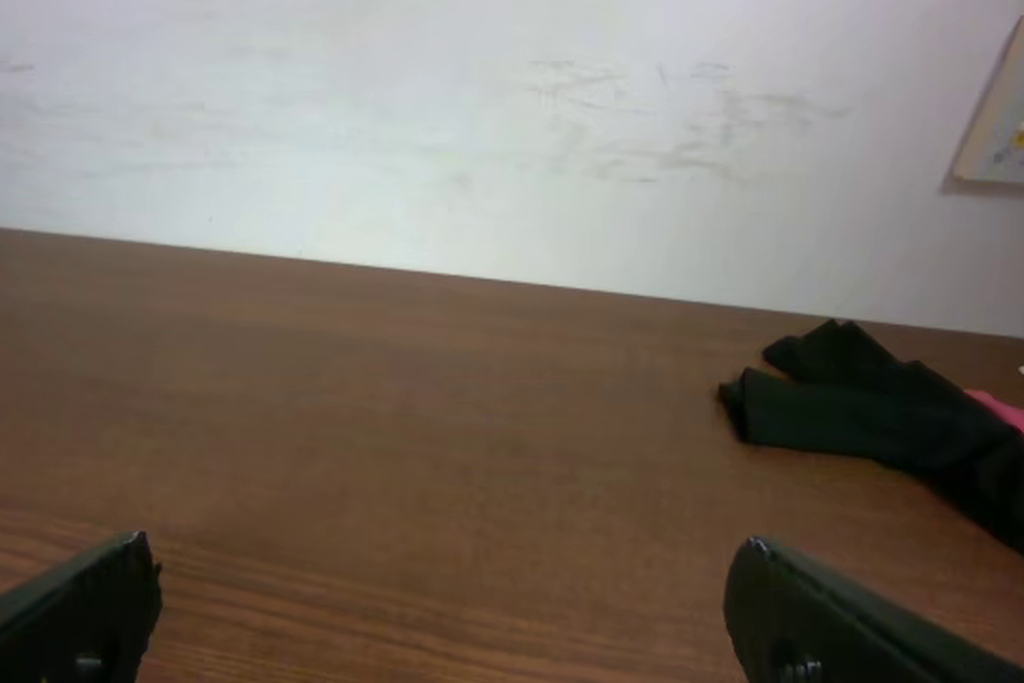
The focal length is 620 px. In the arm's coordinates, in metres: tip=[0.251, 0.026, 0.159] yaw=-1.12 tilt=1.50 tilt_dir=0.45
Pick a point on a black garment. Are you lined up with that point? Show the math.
Black garment: pixel (867, 406)
Spot straight below the gripper: below the image
Gap right in the image ≈ 0.304 m
Gap up in the image ≈ 0.287 m
Image right, in the arm's axes = (cos(yaw), sin(yaw)) = (cos(-1.12), sin(-1.12)) = (0.436, -0.900)
Image up, in the arm's axes = (-sin(yaw), cos(yaw)) = (0.900, 0.436)
Move = gap right * image right + gap up * image up = 0.304 * (0.436, -0.900) + 0.287 * (0.900, 0.436) = (0.391, -0.148) m
Goal = tip + move = (0.251, 0.026) + (0.391, -0.148) = (0.642, -0.122) m
Distance to move = sqrt(0.391^2 + (-0.148)^2) = 0.418 m
Lined up (within 0.02 m)? 0.418 >= 0.02, so no
